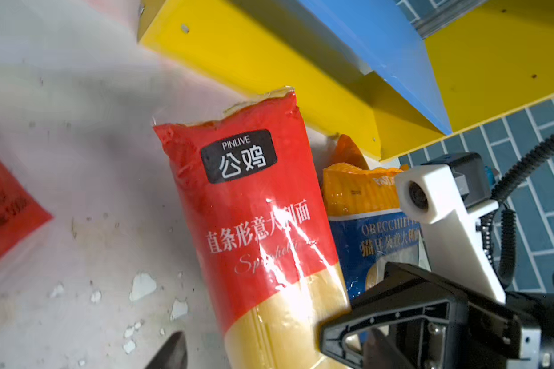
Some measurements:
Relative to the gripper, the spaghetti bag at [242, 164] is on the left.
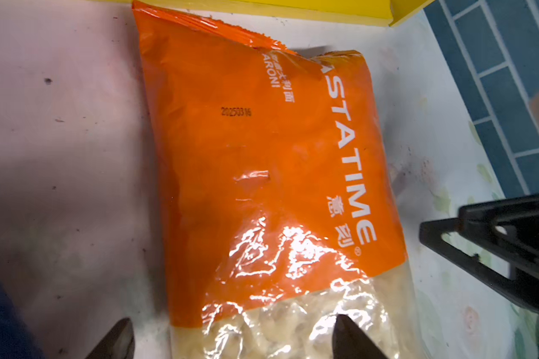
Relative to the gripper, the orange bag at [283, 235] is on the right.
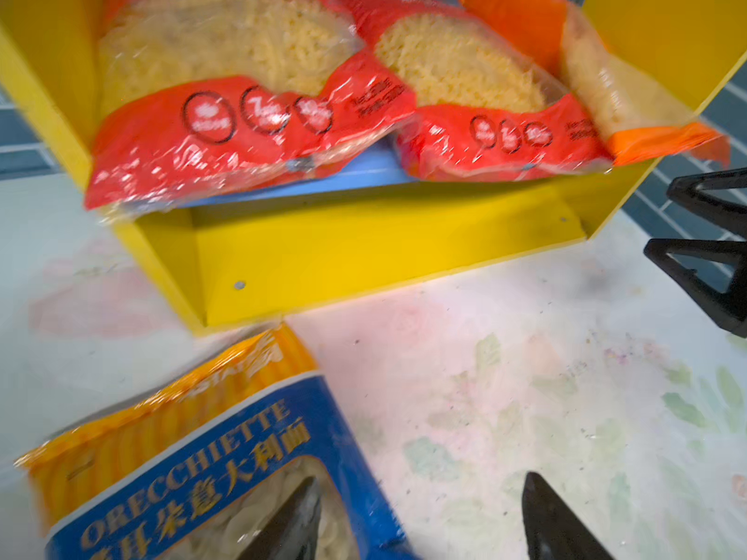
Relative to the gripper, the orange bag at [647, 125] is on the right.
